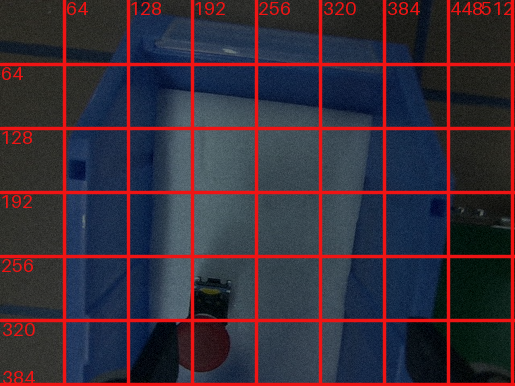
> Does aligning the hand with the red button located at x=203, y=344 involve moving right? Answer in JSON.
{"result": false}
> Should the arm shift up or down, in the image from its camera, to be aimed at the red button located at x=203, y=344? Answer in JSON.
{"result": "down"}
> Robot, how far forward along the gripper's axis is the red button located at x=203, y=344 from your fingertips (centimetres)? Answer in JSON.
{"result_cm": 7.4}
